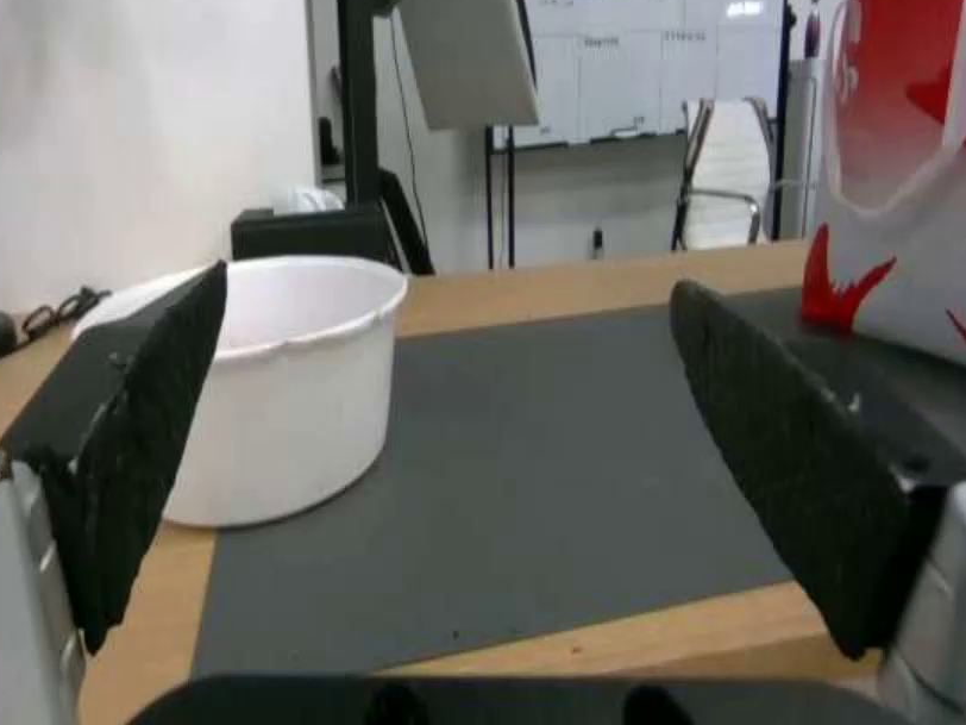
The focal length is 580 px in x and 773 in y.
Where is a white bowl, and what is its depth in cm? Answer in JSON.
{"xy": [289, 426], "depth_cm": 34.7}
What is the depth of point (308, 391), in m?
0.346
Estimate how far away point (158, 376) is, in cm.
9.7
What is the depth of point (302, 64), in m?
0.840
